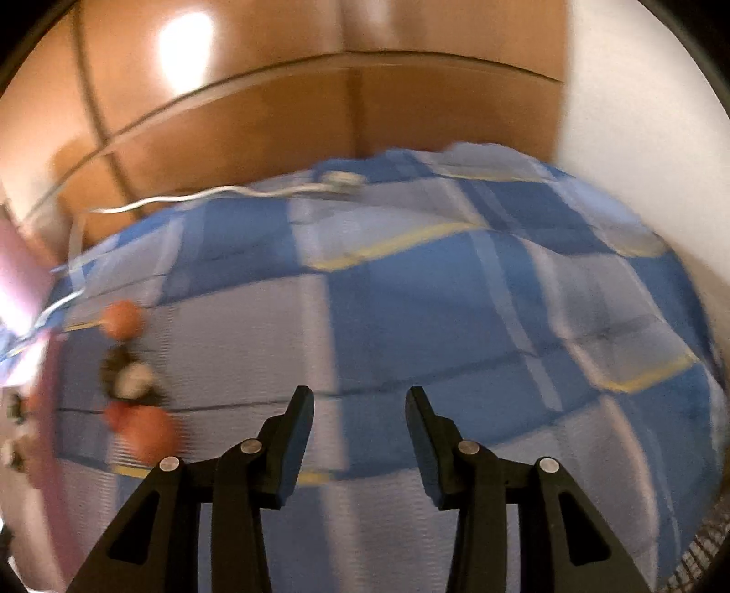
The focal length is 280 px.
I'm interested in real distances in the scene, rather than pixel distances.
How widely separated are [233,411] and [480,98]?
486 millimetres

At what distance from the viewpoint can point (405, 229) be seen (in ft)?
0.658

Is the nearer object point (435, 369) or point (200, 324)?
point (435, 369)

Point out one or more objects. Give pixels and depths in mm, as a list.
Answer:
- loose fruits (132,392): 135 mm
- counter (410,319): 180 mm

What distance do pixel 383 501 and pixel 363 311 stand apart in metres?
0.118

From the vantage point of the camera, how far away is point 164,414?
0.124 m

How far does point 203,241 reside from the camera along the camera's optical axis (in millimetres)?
256

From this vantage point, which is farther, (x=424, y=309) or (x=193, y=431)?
(x=424, y=309)

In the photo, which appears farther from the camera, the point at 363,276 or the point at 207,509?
the point at 363,276

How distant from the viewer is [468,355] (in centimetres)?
16.0

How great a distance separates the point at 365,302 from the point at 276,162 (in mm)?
287

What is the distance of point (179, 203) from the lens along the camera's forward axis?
309mm

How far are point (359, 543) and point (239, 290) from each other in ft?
0.642

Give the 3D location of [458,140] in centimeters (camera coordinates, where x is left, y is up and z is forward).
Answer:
(-15.4, 27.6, 35.3)

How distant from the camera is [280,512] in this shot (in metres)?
0.111

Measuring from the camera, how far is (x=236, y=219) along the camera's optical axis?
24.9cm

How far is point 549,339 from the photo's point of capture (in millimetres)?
159

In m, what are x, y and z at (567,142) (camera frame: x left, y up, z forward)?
(-0.381, 0.323, 0.330)
